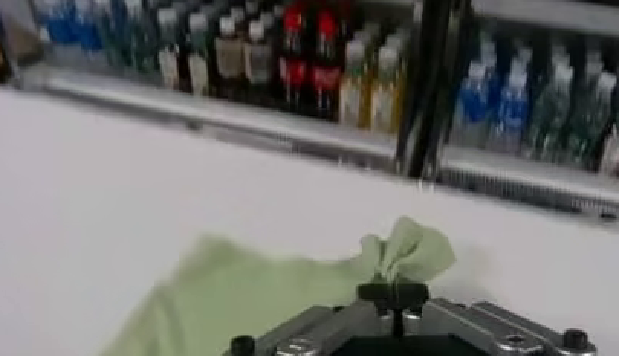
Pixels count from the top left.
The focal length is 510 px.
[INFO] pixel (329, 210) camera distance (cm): 29.5
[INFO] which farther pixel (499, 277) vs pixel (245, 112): pixel (245, 112)
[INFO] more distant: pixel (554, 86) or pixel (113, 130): pixel (554, 86)
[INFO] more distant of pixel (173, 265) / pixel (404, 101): pixel (404, 101)
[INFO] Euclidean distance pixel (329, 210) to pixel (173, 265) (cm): 8.8
